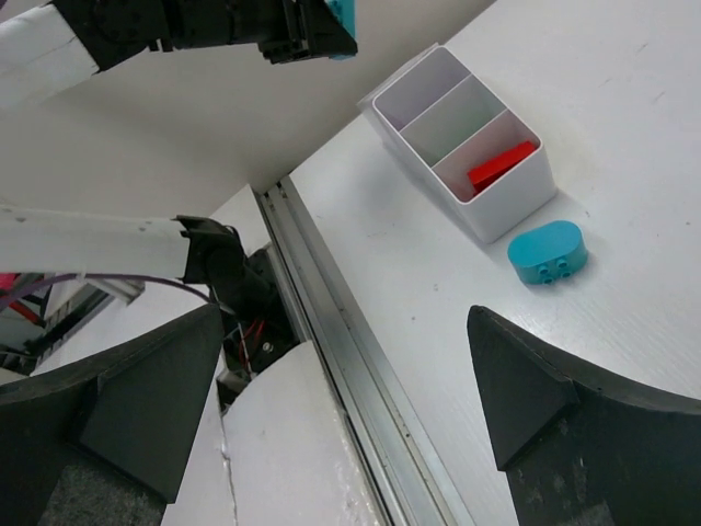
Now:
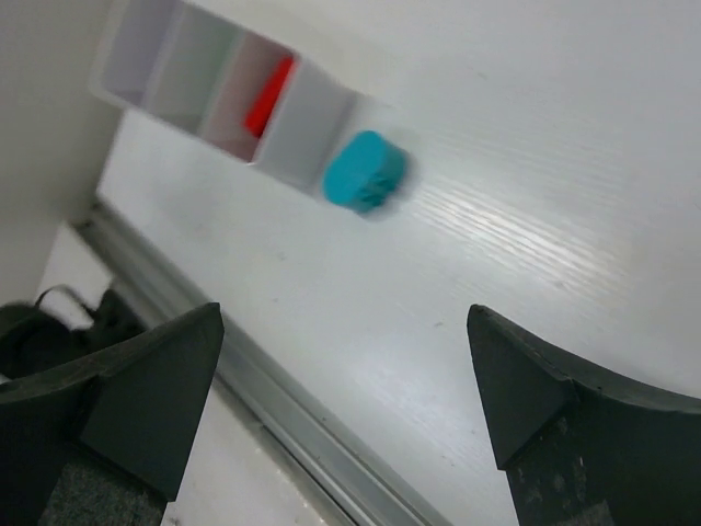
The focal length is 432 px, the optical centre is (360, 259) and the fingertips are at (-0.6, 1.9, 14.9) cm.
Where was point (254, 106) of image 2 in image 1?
[484, 165]
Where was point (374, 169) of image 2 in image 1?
[564, 251]
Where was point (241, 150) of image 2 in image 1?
[457, 193]
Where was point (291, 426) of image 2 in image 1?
[373, 426]
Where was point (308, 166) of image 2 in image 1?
[499, 228]
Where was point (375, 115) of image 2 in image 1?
[573, 215]
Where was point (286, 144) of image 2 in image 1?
[496, 203]
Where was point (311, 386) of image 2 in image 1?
[411, 400]
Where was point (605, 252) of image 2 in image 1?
out of view
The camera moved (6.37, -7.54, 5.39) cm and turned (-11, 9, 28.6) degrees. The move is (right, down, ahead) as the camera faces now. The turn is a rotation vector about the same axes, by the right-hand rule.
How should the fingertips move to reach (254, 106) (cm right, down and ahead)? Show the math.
Match in image 1: (484, 165)
Lens distortion: small
With the camera's turn undone = (484, 165) rotated by (11, -9, -28.6) degrees = (339, 45)
Parallax in x = 339 - 254 = 85 px
Pixels from centre = 339 - 360 = -21 px
Depth = (focal length * move right - pixels from centre * move ahead) / parallax = (432 * 6.37 - (-21) * 5.39) / 85 = (2751.84 - (-113.19)) / 85 = 2865.03 / 85 = 33.7 cm
Right of the camera = (x - centre x) * depth / focal length = (254 - 360) * 33.7 / 432 = -8.3 cm
Down from the camera = (y - centre y) * depth / focal length = (106 - 259) * 33.7 / 432 = -11.9 cm
From the fingertips = (right, down, depth) - fingertips = (-8.3, -11.9, 33.7) - (-0.6, 1.9, 14.9) = (-7.7, -13.8, 18.8) cm
Between the fingers? no
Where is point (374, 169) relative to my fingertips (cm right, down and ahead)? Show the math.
Match in image 1: (564, 251)
Lens distortion: small
With the camera's turn undone = (564, 251) rotated by (11, -9, -28.6) degrees = (447, 93)
Parallax in y = 93 - 169 = -76 px
Pixels from centre = 93 - 259 = -166 px
Depth = (focal length * move down - pixels from centre * move ahead) / parallax = (432 * (-7.54) - (-166) * 5.39) / (-76) = (-3257.28 - (-894.74)) / (-76) = -2362.54 / (-76) = 31.1 cm
Right of the camera = (x - centre x) * depth / focal length = (374 - 360) * 31.1 / 432 = 1.0 cm
Down from the camera = (y - centre y) * depth / focal length = (169 - 259) * 31.1 / 432 = -6.5 cm
From the fingertips = (right, down, depth) - fingertips = (1.0, -6.5, 31.1) - (-0.6, 1.9, 14.9) = (1.6, -8.4, 16.2) cm
Between the fingers? no
